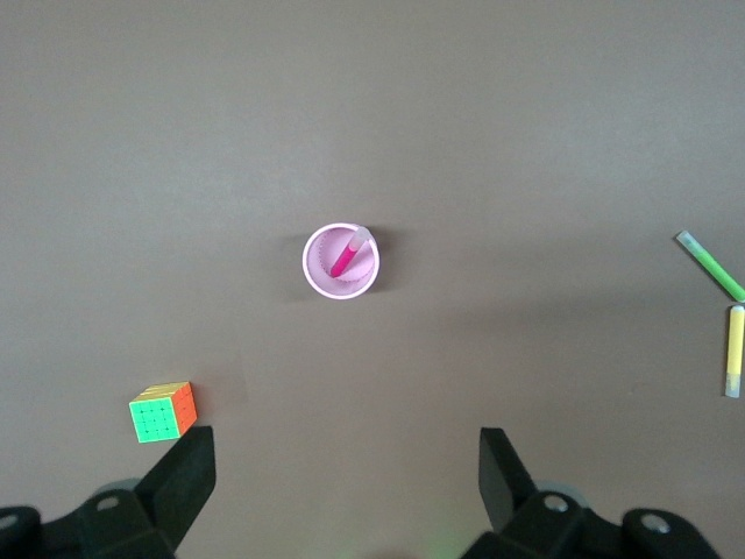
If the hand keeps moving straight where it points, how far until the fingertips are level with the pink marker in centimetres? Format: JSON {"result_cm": 41.1}
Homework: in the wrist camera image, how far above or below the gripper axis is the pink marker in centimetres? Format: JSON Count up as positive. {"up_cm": 8.4}
